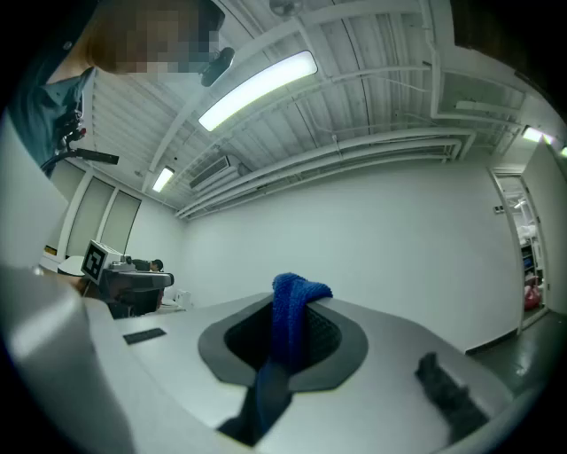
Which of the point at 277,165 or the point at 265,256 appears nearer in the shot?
the point at 277,165

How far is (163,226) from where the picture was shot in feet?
9.985

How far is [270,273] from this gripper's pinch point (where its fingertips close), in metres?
1.683

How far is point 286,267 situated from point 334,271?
0.578 metres

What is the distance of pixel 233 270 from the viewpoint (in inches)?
80.54

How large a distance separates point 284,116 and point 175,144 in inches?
68.66

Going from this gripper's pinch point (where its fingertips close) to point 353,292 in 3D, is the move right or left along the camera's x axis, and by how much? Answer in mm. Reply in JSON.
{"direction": "right", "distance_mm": 662}

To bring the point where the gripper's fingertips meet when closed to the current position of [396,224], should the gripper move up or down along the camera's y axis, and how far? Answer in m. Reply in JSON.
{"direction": "up", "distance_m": 0.082}

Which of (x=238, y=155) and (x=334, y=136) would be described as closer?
(x=334, y=136)

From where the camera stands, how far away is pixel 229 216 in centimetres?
258.1

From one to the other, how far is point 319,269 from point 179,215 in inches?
165.42

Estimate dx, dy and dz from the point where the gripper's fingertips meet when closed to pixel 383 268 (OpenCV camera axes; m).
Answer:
(0.934, 0.335, 0.976)

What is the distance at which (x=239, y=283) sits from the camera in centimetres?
189.1

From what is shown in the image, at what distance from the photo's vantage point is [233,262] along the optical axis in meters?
2.096

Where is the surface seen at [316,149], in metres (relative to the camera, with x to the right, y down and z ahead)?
(0.337, -0.854, 1.321)

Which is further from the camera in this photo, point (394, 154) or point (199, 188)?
point (199, 188)

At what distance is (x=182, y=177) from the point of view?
232.8 cm

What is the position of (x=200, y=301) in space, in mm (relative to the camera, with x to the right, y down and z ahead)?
(-1730, 1510, 2243)

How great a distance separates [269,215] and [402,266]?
5.861ft

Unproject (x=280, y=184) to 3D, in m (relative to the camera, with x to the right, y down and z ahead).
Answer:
(-0.085, -0.665, 2.025)

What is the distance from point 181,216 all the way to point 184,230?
0.453 metres

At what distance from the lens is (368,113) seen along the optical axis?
42.23 inches

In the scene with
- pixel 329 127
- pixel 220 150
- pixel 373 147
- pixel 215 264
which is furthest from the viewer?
pixel 215 264

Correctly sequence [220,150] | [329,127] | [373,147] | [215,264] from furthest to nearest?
[215,264]
[220,150]
[329,127]
[373,147]

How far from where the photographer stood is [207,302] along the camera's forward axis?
6.976 feet

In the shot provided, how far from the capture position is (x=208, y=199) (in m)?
2.597

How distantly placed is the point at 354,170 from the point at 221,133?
1.850 metres
